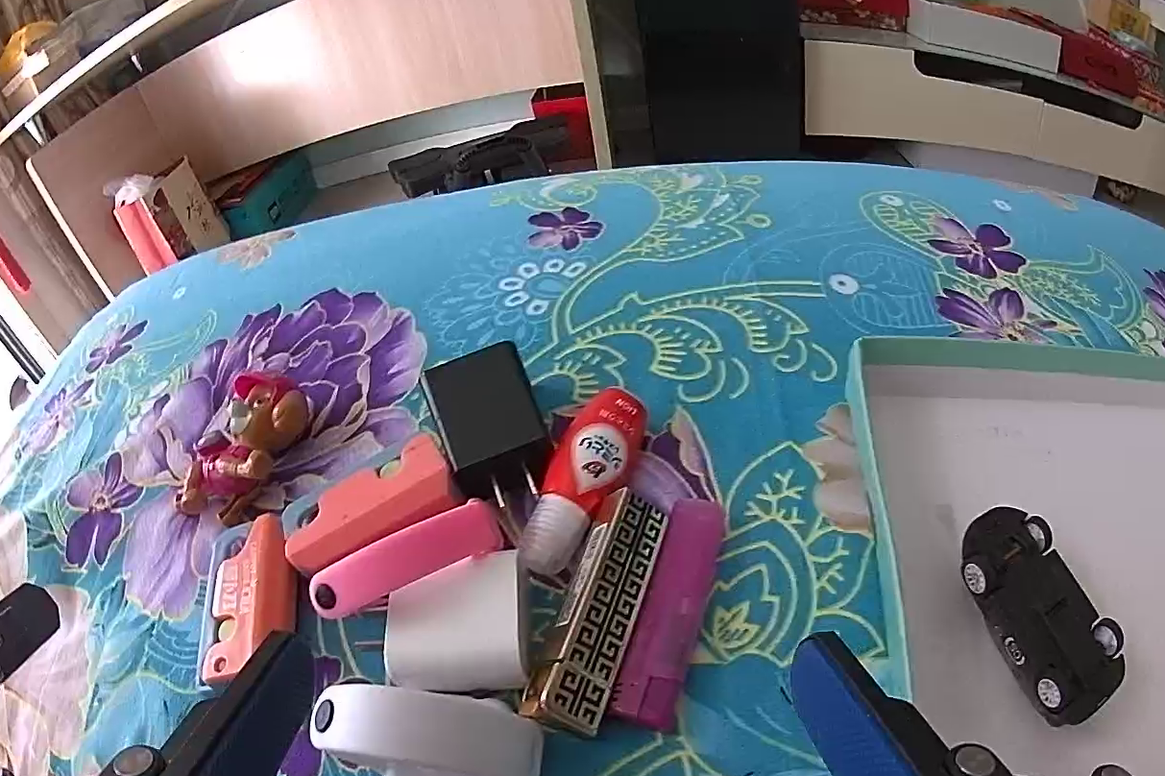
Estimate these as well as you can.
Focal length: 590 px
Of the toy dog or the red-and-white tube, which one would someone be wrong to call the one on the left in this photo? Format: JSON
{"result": "the red-and-white tube"}
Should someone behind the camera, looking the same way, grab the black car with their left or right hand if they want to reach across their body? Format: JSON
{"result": "left"}
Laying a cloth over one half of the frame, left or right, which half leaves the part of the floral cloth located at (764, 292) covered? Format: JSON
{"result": "right"}
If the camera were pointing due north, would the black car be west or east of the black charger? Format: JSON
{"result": "east"}
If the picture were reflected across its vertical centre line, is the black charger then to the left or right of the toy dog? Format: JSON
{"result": "left"}
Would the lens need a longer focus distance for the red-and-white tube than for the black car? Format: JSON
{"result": "yes"}
